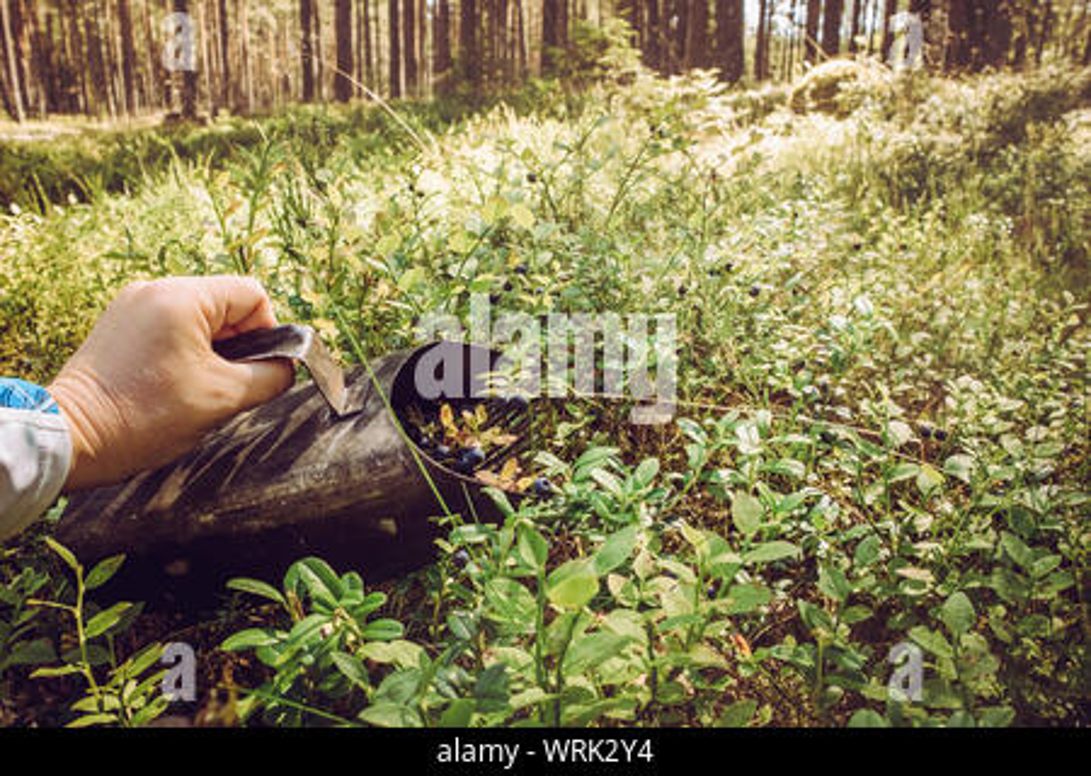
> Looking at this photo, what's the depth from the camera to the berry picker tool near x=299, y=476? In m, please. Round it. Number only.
0.33
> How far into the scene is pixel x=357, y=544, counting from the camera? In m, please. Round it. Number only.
0.33
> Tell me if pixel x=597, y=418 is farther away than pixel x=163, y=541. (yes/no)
Yes
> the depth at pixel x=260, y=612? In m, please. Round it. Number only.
0.37
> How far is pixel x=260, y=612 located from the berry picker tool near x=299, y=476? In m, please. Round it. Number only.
0.09
